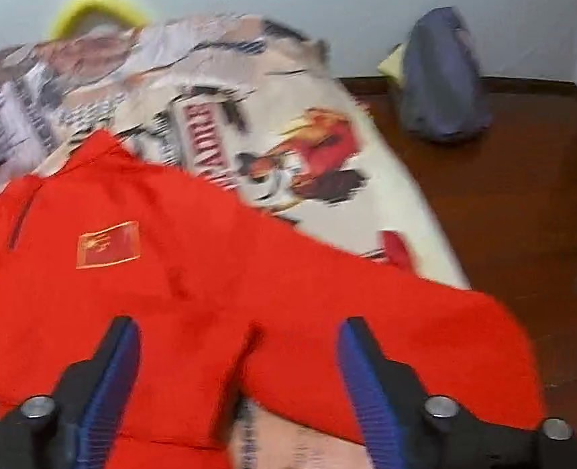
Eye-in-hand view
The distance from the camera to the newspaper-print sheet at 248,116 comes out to 530 mm.
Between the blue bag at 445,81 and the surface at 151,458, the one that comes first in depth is the surface at 151,458.
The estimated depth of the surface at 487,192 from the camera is 1147 mm.
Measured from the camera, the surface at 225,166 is 499 mm away.
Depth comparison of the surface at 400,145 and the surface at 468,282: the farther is the surface at 400,145.
